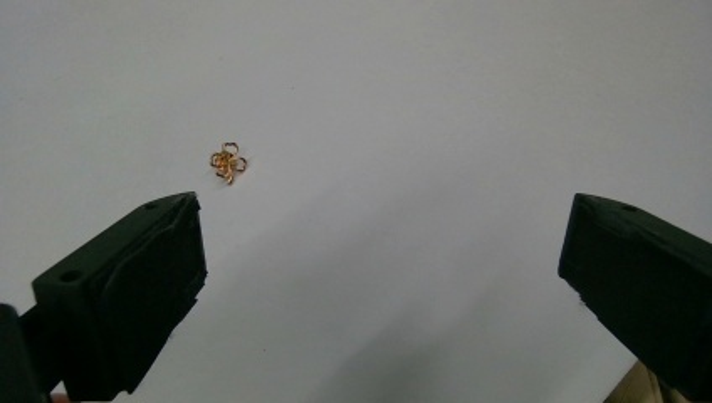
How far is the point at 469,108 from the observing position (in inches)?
7.94

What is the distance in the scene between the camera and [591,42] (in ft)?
0.716

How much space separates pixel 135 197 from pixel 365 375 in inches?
5.91

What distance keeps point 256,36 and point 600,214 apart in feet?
0.801

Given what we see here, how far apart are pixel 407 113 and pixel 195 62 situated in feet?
0.492

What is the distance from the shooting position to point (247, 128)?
0.691ft

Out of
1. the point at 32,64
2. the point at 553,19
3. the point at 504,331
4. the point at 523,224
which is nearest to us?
the point at 504,331

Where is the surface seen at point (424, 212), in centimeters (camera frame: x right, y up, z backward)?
(3.2, -0.5, -17.3)

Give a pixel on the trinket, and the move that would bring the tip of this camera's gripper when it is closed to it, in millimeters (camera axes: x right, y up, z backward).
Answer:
(227,163), offset (-79, 28, -84)

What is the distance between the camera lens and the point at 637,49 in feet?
0.697

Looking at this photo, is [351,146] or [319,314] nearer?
[319,314]

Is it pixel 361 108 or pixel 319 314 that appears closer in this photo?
pixel 319 314

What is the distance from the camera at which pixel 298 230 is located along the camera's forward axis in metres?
0.175

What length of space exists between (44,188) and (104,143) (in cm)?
3.9

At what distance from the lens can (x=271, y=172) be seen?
0.194m

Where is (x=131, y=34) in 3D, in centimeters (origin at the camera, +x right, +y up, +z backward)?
(-16.7, 12.5, -27.0)

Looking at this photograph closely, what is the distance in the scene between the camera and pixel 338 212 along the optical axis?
177 millimetres

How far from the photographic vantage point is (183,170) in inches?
7.86
